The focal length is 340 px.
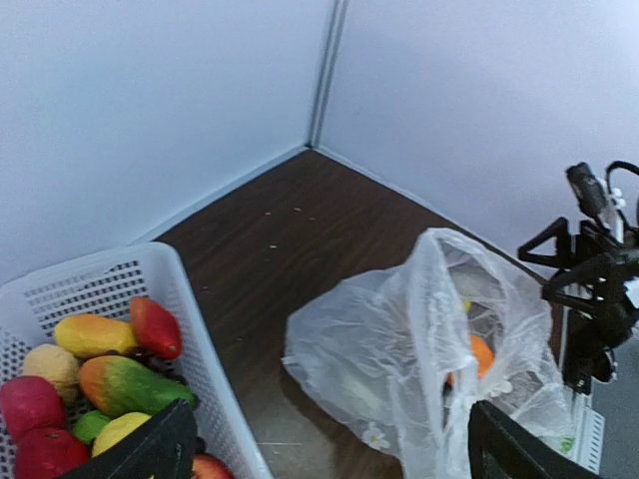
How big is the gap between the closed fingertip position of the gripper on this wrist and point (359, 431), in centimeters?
30.3

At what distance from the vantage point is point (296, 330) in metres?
0.349

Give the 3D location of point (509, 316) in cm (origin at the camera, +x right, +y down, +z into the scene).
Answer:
(20.5, 7.6, 33.8)

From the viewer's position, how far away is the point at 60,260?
1.295 ft

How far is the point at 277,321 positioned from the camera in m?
0.457

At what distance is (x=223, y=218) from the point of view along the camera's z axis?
58.2cm

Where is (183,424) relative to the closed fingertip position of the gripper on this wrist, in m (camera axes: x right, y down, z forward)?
(-0.045, 0.000, -0.007)

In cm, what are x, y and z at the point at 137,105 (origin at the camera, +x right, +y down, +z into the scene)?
(-27.0, -20.5, 39.4)

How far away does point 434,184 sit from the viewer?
73.9cm

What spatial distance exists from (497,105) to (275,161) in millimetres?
496

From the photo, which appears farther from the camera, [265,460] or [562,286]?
[265,460]

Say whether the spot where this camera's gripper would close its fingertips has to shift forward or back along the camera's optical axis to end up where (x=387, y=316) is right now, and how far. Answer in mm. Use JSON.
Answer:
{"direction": "forward", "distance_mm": 203}

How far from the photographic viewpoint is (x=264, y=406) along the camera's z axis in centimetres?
36.8

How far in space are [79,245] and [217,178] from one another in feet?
0.996

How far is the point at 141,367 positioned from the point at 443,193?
2.259 ft

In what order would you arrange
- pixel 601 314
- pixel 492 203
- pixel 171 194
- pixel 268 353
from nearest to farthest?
pixel 601 314
pixel 268 353
pixel 171 194
pixel 492 203

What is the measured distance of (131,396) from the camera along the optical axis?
9.52 inches

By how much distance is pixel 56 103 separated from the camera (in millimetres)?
287

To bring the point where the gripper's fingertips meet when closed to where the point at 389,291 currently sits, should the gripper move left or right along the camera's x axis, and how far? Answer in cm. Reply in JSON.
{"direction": "right", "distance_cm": 5.9}

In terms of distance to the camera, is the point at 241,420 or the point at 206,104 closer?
the point at 241,420

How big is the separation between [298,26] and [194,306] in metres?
0.571

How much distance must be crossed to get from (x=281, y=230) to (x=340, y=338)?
1.064 feet

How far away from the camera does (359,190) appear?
2.375ft

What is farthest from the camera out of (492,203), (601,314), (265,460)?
(492,203)

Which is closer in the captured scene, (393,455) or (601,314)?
(601,314)

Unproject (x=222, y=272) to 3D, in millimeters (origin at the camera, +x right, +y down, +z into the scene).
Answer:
(-162, 35, 498)

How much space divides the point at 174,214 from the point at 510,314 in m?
0.563
